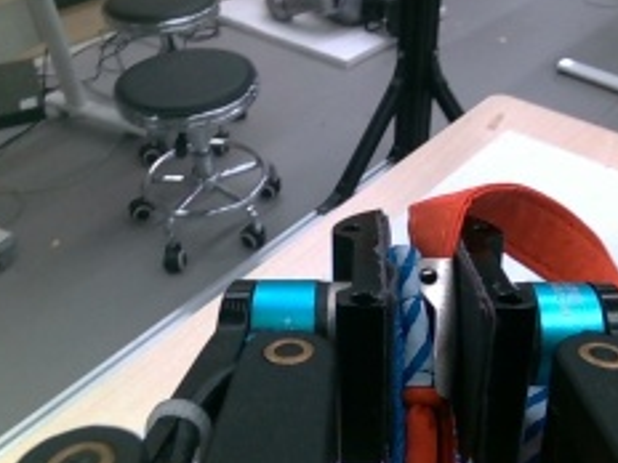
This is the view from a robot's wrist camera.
depth of the spot at pixel x=467, y=81
In m, please.
=> 2.08 metres.
From the camera's point of view, is the spot at pixel x=59, y=168 more than 4 metres away? Reply YES or NO.
=> NO.
Give me the range from the camera to the spot at pixel x=97, y=357. In m, please.
=> 1.25 metres.
How far off is the spot at pixel x=46, y=78 from whoever took this picture in m?
=> 2.15 metres.
Tell me how far it is between the spot at pixel x=358, y=11 and the spot at pixel x=46, y=78. In m, please.
=> 1.20 metres.
What distance separates the spot at pixel x=110, y=51 from the camera in m?
=> 2.36 metres.
Find the distance between the spot at pixel x=350, y=94 and the camera. In m, please.
=> 2.02 metres.
What depth would a depth sensor at the camera report for the spot at pixel x=358, y=11 in m?
=> 2.33 metres.
